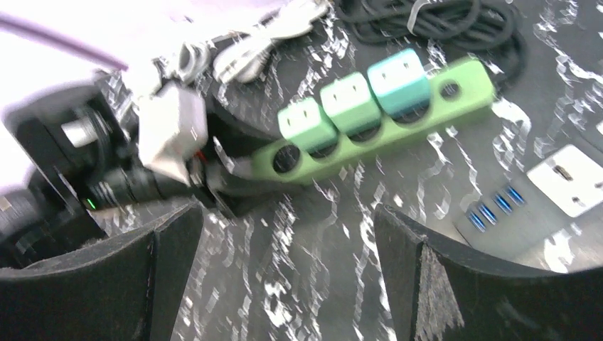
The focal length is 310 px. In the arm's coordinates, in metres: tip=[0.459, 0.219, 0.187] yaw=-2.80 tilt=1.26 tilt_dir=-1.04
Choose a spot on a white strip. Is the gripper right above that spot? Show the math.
White strip: at (569, 177)
Where the gripper would land: (385, 243)
Gap right in the picture ≈ 0.138 m
Gap up in the picture ≈ 0.030 m
Picture right, in the arm's axes = (cos(yaw), sin(yaw)) = (cos(-2.80), sin(-2.80)) = (-0.942, -0.335)
Picture up, in the arm's axes = (-sin(yaw), cos(yaw)) = (0.335, -0.942)
Move = gap right × picture right + gap up × picture up = 0.138 × (-0.942, -0.335) + 0.030 × (0.335, -0.942) = (-0.120, -0.074) m
Target = tip + move = (0.459, 0.219) + (-0.120, -0.074) = (0.339, 0.145) m
Distance to move = √((-0.120)² + (-0.074)²) = 0.141 m
Lined up (within 0.02 m)? 0.141 ≥ 0.02, so no
